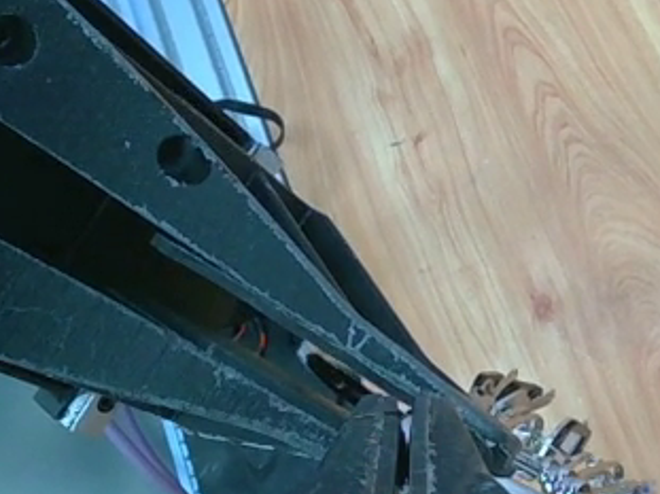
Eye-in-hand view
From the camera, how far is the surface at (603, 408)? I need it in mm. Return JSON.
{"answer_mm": 478}
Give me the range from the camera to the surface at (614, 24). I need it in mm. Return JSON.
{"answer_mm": 527}
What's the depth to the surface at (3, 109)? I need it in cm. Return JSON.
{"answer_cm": 14.5}
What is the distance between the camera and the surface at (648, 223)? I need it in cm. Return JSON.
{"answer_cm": 49.1}
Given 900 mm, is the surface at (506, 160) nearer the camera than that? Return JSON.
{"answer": true}
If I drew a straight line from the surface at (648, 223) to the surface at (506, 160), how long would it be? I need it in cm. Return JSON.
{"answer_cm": 9.2}
